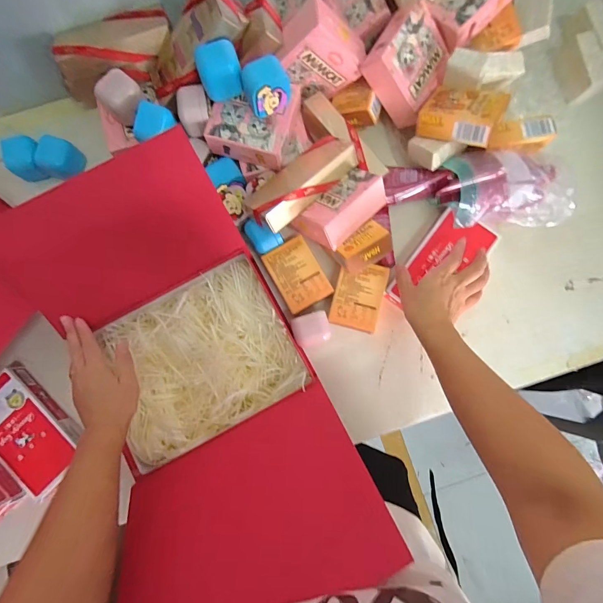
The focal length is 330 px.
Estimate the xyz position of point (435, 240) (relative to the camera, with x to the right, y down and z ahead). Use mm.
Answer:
(202, -91, 502)

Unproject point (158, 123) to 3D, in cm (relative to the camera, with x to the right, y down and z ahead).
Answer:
(-20.2, -25.0, 46.8)

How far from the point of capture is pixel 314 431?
375mm

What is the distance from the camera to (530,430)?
11.70 inches

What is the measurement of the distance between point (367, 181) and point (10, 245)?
46.6cm

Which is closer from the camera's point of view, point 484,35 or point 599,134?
point 484,35

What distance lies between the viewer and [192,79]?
45.7 cm

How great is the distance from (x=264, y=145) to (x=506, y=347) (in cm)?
46.5

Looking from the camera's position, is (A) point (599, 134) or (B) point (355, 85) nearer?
(B) point (355, 85)

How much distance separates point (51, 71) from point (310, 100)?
0.402 meters

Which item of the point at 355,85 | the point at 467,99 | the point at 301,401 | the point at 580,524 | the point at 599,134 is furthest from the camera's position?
the point at 599,134

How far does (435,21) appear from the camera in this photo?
471 millimetres

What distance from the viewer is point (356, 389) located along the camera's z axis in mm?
503

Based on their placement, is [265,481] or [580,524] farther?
[265,481]

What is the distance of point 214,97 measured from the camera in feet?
1.488

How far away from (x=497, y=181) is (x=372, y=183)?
19.8 cm

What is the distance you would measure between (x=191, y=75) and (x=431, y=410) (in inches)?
23.09

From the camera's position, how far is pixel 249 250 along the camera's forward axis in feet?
1.672

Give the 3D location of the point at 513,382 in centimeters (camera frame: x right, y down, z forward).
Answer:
(30.8, 11.8, 48.3)

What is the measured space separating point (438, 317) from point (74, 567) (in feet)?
1.380

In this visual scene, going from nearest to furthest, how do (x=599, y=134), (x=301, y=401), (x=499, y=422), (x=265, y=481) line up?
(x=499, y=422), (x=265, y=481), (x=301, y=401), (x=599, y=134)

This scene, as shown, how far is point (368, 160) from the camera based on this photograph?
49.7cm

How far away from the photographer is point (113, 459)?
1.193ft
